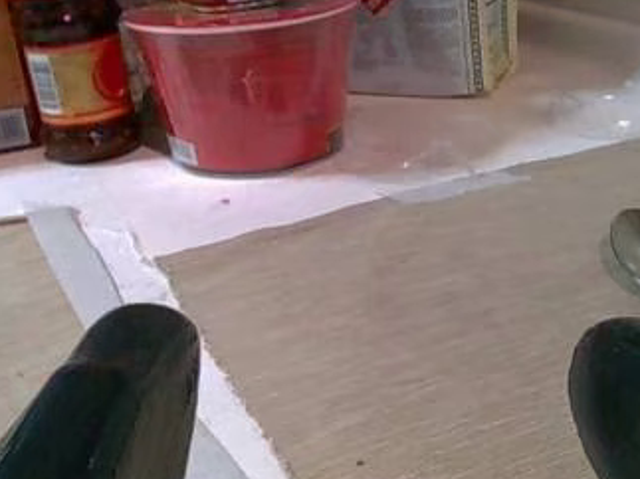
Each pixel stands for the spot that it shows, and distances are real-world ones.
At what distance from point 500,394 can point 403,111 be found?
0.314 metres

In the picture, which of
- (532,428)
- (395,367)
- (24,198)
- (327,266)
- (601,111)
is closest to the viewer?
(532,428)

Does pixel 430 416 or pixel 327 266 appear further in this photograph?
pixel 327 266

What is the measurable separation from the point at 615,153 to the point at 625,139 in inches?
1.16

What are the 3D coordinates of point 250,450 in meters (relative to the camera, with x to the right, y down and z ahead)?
(-0.021, 0.065, 0.243)

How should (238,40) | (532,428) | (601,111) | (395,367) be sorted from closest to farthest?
(532,428) → (395,367) → (238,40) → (601,111)

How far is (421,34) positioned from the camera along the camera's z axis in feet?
1.753

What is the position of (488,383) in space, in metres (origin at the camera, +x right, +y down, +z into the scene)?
(0.056, 0.048, 0.263)

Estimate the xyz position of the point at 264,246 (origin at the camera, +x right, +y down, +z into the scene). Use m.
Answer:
(-0.025, 0.003, 0.368)

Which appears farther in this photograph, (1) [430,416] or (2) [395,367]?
(2) [395,367]

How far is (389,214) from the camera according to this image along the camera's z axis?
1.271ft

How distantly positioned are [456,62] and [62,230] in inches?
11.09

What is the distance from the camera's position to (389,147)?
0.479 m

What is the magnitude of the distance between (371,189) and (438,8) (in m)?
0.161

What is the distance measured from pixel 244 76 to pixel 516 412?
24.5 cm

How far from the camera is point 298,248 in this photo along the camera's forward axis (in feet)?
1.191

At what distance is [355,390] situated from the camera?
265 mm

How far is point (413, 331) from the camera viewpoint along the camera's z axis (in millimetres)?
295

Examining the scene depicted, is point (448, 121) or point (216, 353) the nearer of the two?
point (216, 353)

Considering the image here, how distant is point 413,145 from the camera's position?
47.9 centimetres

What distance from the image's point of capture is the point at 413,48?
1.781ft

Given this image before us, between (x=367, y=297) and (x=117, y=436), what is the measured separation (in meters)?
0.252

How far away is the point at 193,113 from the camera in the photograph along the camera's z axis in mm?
441
